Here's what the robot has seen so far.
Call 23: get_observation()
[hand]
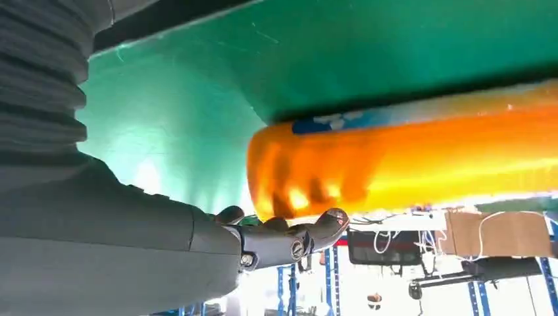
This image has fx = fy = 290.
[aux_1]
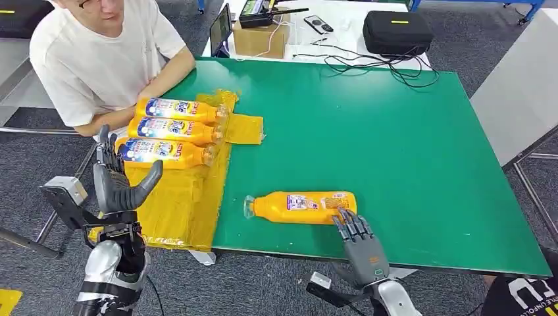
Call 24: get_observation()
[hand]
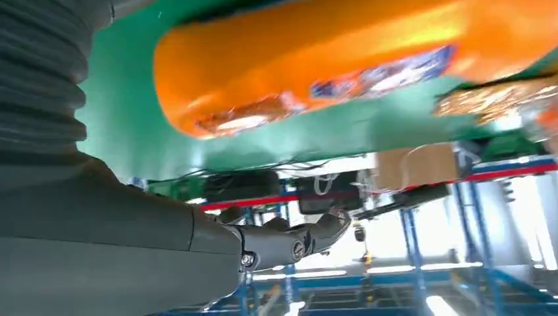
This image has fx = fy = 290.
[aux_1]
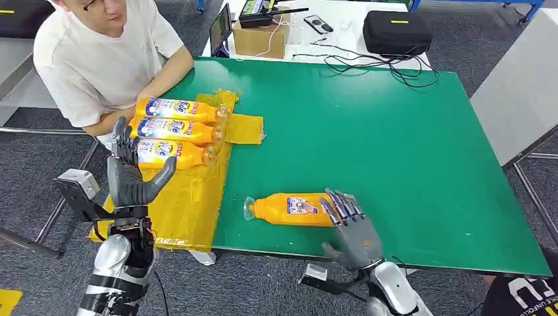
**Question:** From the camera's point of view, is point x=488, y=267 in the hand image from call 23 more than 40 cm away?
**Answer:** Yes.

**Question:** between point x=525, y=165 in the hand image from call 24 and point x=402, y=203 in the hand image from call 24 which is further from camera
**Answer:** Point x=525, y=165 in the hand image from call 24.

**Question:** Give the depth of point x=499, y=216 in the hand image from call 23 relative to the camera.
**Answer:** Around 74.5 cm.

